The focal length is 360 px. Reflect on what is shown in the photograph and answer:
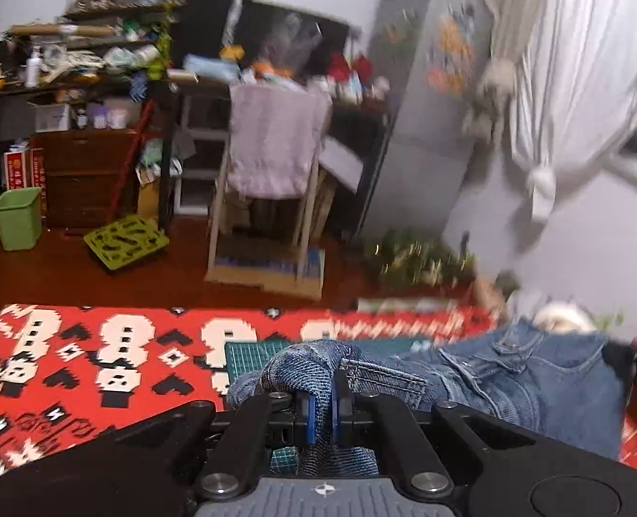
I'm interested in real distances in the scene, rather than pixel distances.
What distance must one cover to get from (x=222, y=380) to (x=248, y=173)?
2.915ft

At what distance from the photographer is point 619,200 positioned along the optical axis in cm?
102.9

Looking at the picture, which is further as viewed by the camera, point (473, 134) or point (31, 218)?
point (473, 134)

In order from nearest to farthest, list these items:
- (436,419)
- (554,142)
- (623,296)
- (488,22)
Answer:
(436,419) < (623,296) < (554,142) < (488,22)

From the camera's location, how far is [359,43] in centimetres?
181.0

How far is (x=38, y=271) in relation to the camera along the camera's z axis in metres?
1.158

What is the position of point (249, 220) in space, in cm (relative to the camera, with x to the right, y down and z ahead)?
(-33.8, -19.2, 174.5)

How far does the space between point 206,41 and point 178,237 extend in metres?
0.907

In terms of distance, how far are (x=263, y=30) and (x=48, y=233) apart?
4.709 feet

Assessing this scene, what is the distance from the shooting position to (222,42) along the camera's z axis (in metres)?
1.290

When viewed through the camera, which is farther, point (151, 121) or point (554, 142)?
point (151, 121)

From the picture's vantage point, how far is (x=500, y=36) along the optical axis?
1323 millimetres

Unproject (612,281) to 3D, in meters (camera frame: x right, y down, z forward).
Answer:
(1.151, 0.056, 1.059)

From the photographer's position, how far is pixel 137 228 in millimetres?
1435

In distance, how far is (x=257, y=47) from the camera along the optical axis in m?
1.497

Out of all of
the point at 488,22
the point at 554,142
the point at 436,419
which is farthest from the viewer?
the point at 488,22

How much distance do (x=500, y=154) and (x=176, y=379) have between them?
5.950 feet

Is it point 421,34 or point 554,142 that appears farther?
point 421,34

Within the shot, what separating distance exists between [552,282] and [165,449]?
166.9 cm

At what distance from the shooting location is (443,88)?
148.3 centimetres

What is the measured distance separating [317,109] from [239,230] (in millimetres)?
845

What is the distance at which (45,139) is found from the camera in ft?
4.044

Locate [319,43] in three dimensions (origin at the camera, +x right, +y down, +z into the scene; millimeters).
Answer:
(-1, -1077, 1555)
